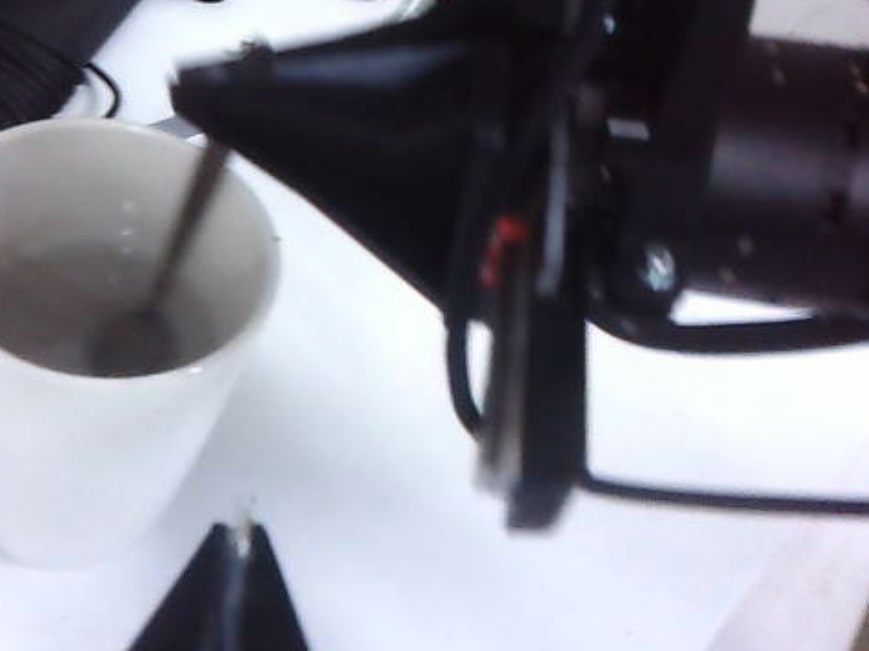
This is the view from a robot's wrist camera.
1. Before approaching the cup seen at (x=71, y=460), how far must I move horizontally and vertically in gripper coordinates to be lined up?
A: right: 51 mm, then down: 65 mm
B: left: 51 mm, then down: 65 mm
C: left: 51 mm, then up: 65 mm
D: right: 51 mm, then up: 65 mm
B
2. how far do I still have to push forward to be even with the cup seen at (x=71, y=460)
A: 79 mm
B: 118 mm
A
